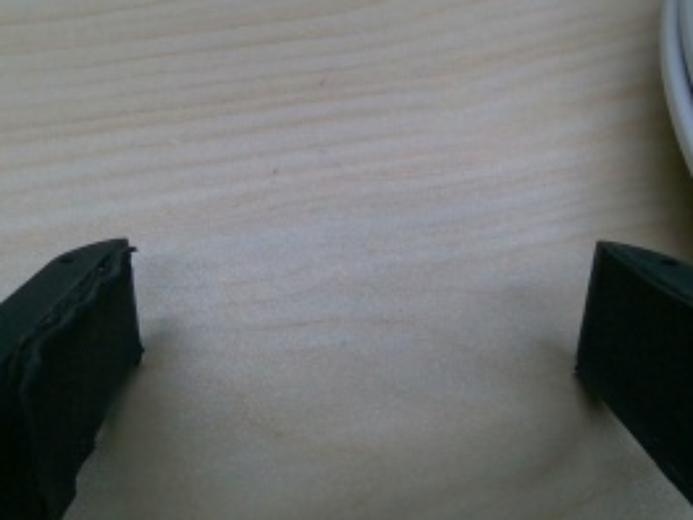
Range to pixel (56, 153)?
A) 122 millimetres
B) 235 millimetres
A
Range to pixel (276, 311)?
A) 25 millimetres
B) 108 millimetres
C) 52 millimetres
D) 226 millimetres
B
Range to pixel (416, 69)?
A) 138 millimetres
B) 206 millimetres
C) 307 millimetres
A
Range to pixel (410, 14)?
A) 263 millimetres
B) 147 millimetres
B
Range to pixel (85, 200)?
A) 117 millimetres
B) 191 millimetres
A
